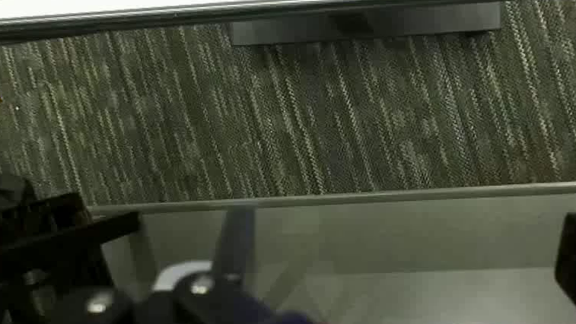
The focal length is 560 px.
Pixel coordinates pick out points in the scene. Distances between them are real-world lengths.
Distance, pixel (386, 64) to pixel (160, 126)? 0.55 m
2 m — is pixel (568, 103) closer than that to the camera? yes
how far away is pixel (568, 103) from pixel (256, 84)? 0.67 m
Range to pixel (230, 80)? 1.30 m
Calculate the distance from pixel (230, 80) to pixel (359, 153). 0.34 m
